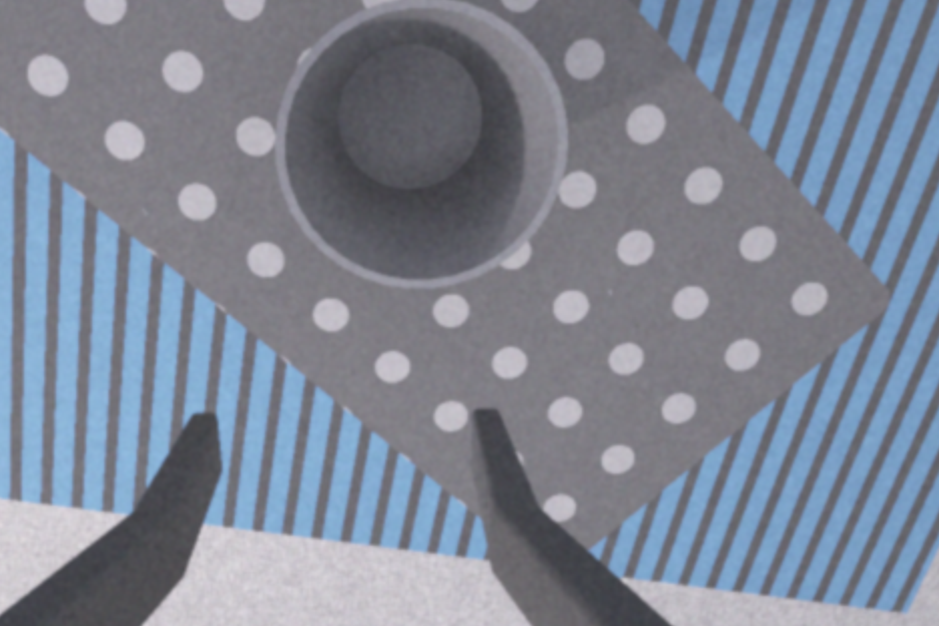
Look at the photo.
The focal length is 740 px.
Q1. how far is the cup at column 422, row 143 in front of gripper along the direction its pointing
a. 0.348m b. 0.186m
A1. b

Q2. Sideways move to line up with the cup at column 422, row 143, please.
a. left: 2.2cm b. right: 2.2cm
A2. b

